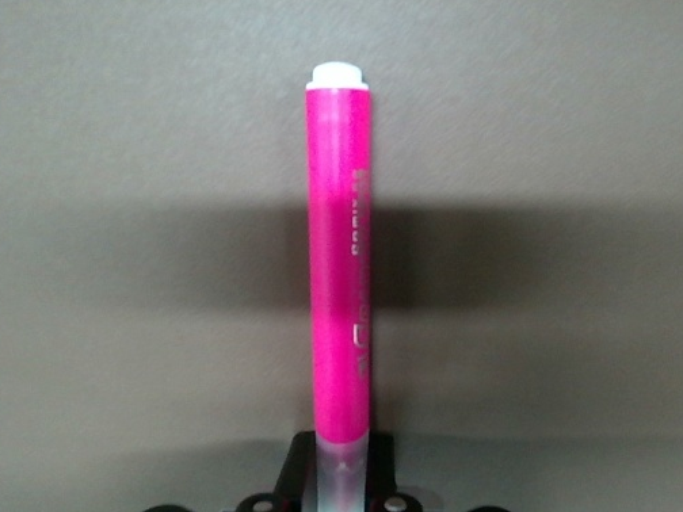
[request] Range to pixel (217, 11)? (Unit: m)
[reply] 0.129
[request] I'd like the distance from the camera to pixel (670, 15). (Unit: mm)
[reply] 124
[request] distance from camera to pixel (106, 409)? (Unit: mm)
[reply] 154
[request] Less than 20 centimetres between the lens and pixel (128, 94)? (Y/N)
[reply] Y
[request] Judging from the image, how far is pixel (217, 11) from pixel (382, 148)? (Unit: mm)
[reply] 51
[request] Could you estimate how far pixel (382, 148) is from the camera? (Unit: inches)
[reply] 5.3
